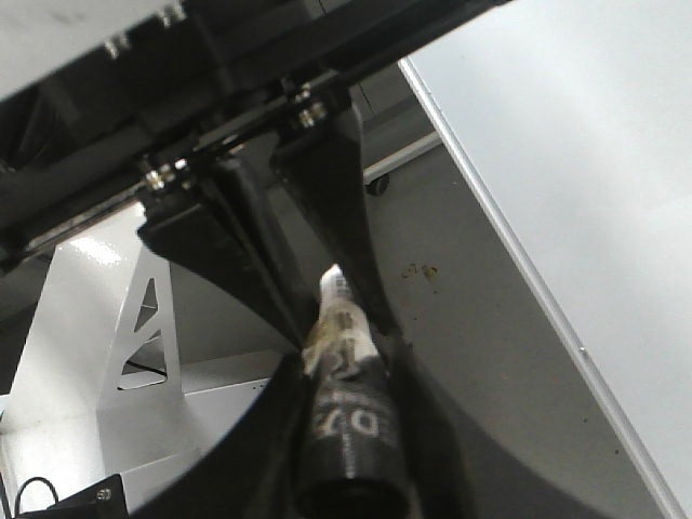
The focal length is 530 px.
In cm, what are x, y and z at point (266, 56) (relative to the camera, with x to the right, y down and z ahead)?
(-1.6, -4.1, 11.6)

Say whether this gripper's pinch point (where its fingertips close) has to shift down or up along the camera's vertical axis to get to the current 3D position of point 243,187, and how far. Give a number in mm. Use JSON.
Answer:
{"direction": "up", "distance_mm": 48}

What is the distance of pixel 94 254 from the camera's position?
498 millimetres

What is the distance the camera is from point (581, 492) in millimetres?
943

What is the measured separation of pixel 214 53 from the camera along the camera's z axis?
0.357ft

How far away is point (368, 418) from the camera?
0.084 m

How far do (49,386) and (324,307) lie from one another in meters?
0.490

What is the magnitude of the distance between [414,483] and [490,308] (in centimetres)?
109.7

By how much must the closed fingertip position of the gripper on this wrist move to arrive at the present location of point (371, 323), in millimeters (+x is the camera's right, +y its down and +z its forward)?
(6, -8, 52)

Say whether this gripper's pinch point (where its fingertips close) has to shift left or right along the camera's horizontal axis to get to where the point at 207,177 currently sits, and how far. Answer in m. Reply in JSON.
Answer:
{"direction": "left", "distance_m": 0.037}

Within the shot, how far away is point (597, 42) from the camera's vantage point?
328mm

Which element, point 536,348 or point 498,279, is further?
point 498,279

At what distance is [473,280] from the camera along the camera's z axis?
1.154 meters

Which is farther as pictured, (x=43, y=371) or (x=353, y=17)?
(x=43, y=371)

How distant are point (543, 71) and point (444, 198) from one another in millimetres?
889

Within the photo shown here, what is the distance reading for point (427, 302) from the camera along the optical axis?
117.5cm

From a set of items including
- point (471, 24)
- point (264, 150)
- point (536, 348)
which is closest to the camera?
point (264, 150)

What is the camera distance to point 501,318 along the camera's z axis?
1.102m

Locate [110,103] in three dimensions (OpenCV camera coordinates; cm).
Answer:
(-4.8, -3.0, 11.1)

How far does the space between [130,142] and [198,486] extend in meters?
0.082

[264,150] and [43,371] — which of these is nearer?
[264,150]

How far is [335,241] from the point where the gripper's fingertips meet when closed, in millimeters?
46

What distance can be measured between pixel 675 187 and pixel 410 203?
38.78 inches

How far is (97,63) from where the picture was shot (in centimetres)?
10.5

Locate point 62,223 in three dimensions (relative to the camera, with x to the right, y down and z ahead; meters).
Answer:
(-0.072, -0.006, 0.138)

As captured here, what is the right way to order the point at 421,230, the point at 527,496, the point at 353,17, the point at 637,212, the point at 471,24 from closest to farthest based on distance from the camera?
the point at 527,496 < the point at 353,17 < the point at 637,212 < the point at 471,24 < the point at 421,230
